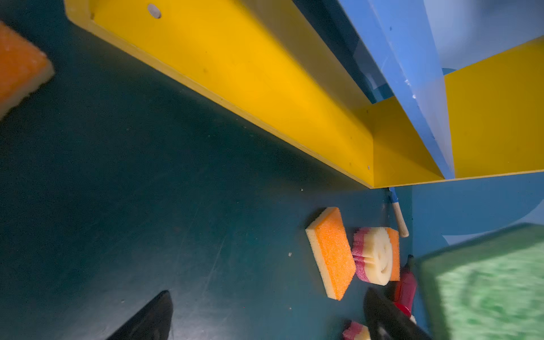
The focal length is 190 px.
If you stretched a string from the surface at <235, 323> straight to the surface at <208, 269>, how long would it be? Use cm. 6.2 cm.
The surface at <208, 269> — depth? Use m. 0.178 m.
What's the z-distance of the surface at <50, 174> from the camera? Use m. 0.117 m.
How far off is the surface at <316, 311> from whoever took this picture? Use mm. 279 mm.
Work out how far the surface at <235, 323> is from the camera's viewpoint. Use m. 0.191 m.
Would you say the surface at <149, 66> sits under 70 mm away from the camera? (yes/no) No.
